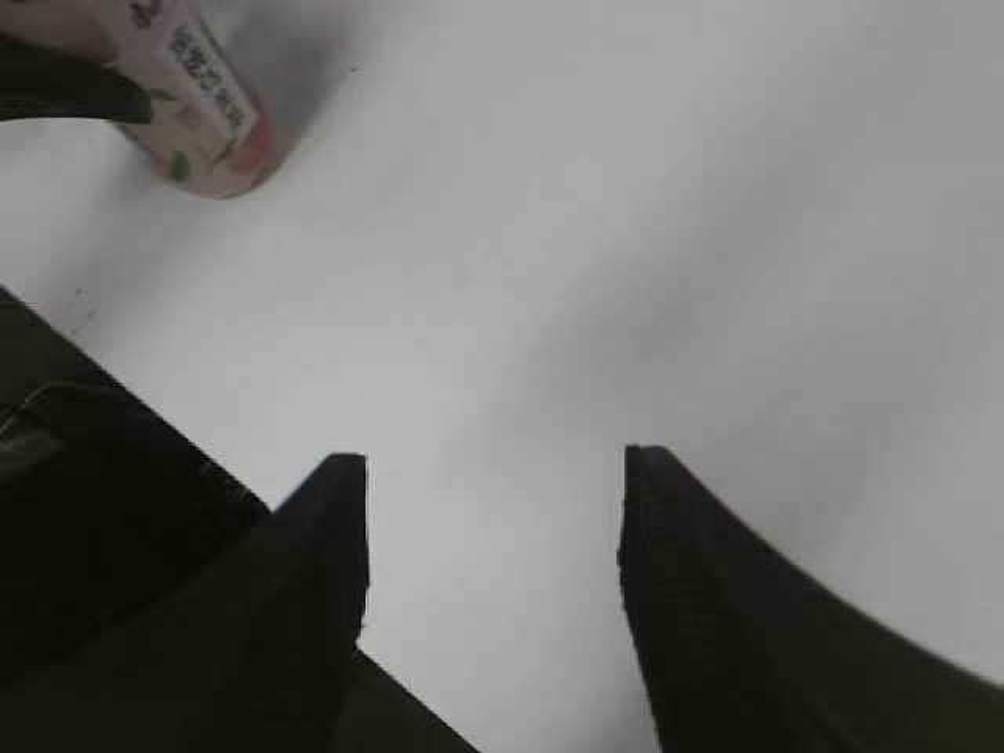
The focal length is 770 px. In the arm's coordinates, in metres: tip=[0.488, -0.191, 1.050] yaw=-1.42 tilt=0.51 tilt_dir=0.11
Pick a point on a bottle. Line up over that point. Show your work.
Bottle: pixel (204, 140)
Going straight down, the gripper lands at: (476, 441)
Gap right in the image ≈ -0.122 m
Gap up in the image ≈ 0.138 m
Image right, in the arm's axes = (cos(yaw), sin(yaw)) = (cos(-1.42), sin(-1.42)) = (0.150, -0.989)
Image up, in the arm's axes = (-sin(yaw), cos(yaw)) = (0.989, 0.150)
Move = gap right × image right + gap up × image up = -0.122 × (0.150, -0.989) + 0.138 × (0.989, 0.150) = (0.118, 0.141) m
New position = tip + move = (0.488, -0.191) + (0.118, 0.141) = (0.606, -0.050) m
Length of the move = √(0.118² + 0.141²) = 0.184 m
Lined up already (within 0.02 m)? 0.184 ≥ 0.02, so no
